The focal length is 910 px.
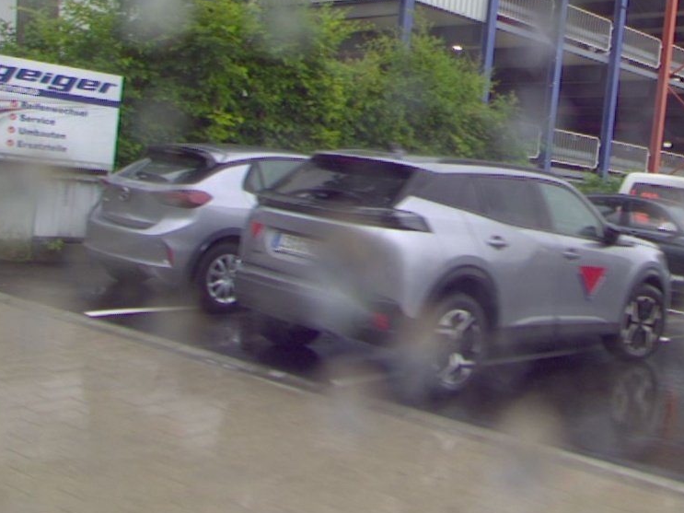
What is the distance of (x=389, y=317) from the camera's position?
563 centimetres

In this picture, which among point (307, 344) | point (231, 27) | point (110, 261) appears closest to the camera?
point (307, 344)

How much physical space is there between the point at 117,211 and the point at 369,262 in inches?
140

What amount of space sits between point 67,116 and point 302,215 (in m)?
4.80

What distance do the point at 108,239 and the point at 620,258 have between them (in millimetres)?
4521

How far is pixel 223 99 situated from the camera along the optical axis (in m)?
11.6

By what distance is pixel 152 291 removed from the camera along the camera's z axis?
8.99 m

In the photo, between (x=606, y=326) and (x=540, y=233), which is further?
(x=606, y=326)

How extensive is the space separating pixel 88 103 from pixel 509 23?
15710 mm

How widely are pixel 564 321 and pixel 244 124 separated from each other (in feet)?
20.6

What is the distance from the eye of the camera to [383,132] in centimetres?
1352

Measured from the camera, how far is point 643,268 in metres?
7.56

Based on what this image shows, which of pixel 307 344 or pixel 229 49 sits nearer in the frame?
pixel 307 344

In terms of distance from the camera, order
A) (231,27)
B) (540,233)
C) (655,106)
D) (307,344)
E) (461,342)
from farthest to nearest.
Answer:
1. (655,106)
2. (231,27)
3. (307,344)
4. (540,233)
5. (461,342)

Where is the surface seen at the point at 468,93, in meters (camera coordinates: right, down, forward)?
(2.15, -2.66, 15.17)

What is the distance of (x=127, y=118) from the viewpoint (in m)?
11.1

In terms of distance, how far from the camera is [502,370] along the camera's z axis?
23.2 ft

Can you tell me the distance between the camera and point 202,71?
1150cm

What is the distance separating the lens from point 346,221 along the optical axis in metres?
5.84

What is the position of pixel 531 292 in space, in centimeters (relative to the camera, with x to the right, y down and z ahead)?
(137, 25, 642)

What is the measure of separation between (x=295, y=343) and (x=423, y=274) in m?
1.63

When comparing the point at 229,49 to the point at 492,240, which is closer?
the point at 492,240

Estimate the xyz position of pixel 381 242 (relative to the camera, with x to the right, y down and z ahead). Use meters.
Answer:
(0.26, -0.08, 5.65)
